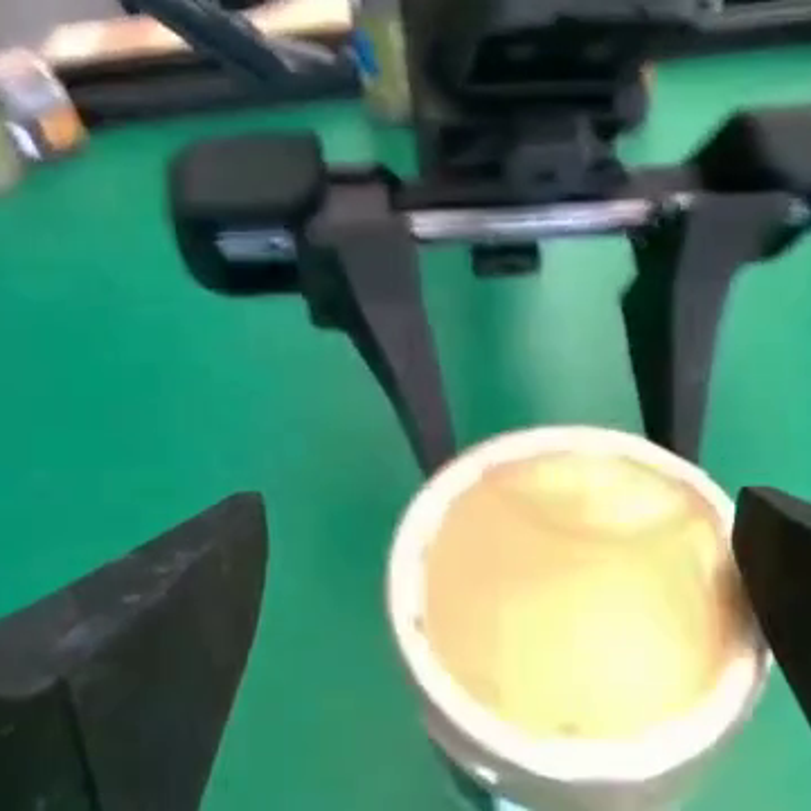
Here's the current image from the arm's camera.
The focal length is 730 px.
Input: Which side would I find the tan lid @ 575,582 on relative to my fingers, left or right? Tell me briefly.
Output: Right, as far as I can tell.
Input: Approach-axis distance from fingertips to the tan lid @ 575,582, please. Tell me briefly.
Output: Around 0.013 m forward.
Input: Operator here: in the gripper camera, should I jog up or down to aim at the tan lid @ 575,582? Tell me briefly.
Output: Camera frame says down.
